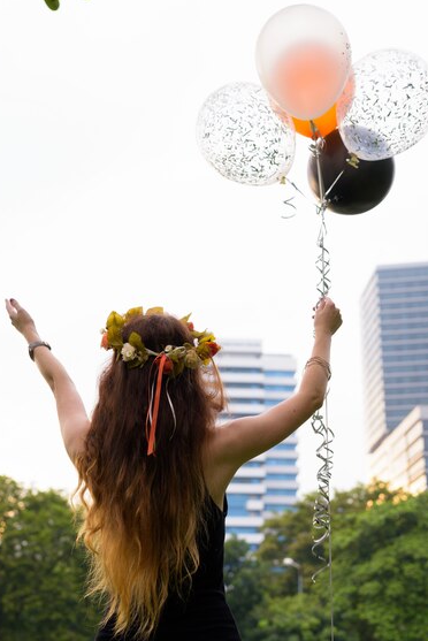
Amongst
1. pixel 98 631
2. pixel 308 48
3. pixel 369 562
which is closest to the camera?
pixel 98 631

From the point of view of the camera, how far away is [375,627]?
24733 mm

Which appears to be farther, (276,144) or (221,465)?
(276,144)

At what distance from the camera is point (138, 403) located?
2.14 metres

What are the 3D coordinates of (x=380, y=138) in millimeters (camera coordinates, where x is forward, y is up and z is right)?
(3137, 664, 607)

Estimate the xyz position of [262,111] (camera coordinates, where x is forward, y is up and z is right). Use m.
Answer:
(3.23, 0.79, 0.18)

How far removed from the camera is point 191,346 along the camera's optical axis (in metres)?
2.15

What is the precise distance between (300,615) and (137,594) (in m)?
28.0

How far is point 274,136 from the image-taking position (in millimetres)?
3202

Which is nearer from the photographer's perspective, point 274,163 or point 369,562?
point 274,163

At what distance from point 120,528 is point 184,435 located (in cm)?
28

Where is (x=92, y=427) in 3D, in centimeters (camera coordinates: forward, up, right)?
(221, -27, -31)

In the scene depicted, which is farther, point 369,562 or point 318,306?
point 369,562

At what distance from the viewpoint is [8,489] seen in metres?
26.8

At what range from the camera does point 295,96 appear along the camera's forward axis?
3059mm

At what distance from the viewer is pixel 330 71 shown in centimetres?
302

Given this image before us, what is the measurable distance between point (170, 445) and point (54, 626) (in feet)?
83.9

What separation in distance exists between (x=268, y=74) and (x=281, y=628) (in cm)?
2758

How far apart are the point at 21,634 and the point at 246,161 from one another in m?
25.4

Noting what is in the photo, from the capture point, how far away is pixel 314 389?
83.4 inches

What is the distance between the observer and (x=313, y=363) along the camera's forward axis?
220cm

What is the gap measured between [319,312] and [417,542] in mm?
23588

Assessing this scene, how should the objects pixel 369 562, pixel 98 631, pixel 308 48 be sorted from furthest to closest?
pixel 369 562, pixel 308 48, pixel 98 631
